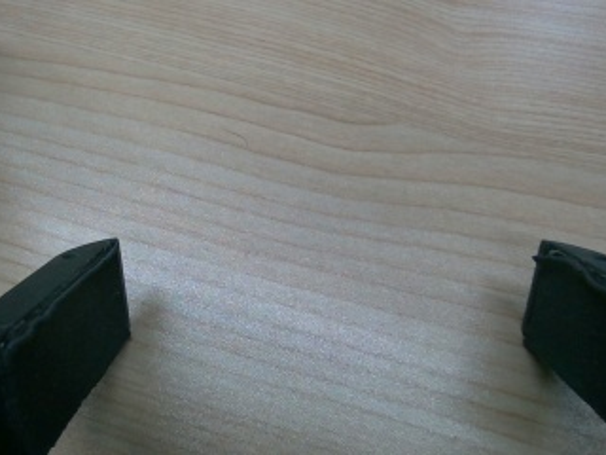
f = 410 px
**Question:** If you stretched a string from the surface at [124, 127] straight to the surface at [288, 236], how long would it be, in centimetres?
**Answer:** 6.1 centimetres

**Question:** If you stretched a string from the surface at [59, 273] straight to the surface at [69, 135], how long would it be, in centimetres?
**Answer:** 6.8 centimetres

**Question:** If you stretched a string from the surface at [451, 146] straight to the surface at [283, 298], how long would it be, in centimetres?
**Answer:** 6.6 centimetres

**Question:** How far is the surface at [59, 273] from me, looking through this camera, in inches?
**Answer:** 2.7 inches

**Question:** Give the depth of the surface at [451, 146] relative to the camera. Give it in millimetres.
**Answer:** 120 millimetres

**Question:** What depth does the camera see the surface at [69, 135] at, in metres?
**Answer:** 0.119 metres

